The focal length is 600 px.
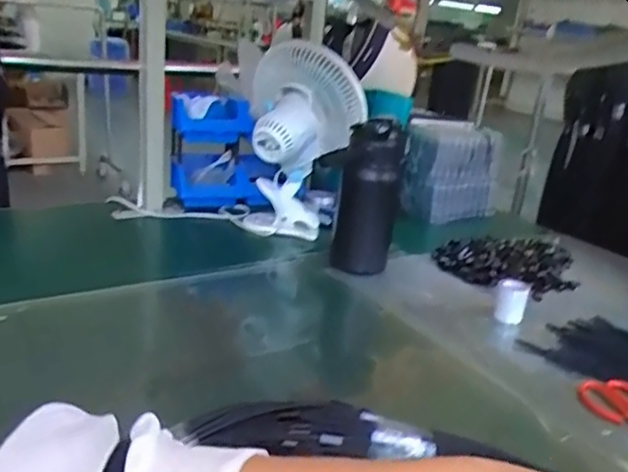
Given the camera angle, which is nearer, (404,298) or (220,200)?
(404,298)

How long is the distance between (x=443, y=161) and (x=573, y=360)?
1.768 feet

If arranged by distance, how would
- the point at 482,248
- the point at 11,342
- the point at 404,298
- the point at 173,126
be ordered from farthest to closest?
the point at 173,126 > the point at 482,248 > the point at 404,298 > the point at 11,342

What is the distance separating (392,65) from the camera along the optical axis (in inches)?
45.75

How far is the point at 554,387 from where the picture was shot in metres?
0.778

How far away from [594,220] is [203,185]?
1.101 metres

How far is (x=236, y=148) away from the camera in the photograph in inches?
48.29

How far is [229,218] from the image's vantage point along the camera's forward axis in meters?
1.160

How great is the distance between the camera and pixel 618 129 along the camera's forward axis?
5.209 feet

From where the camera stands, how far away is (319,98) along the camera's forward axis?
1.015 metres

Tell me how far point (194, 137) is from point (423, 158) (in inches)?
18.31

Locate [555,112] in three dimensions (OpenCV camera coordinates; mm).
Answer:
(755, -386, 1881)

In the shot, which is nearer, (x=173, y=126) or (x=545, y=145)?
(x=173, y=126)

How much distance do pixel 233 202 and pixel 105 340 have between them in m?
0.478

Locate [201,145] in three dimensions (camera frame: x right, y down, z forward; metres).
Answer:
(-0.230, -0.186, 1.234)

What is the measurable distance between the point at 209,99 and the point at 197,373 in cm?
52.6

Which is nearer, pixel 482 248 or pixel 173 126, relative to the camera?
pixel 482 248

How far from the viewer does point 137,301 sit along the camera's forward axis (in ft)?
2.604

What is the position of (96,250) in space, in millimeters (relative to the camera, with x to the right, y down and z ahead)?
(-401, 27, 1110)

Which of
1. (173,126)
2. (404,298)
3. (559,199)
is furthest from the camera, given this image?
(559,199)

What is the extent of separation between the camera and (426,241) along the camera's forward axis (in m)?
1.278

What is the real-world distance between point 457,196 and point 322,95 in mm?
407

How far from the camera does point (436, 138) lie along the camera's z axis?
3.834 feet
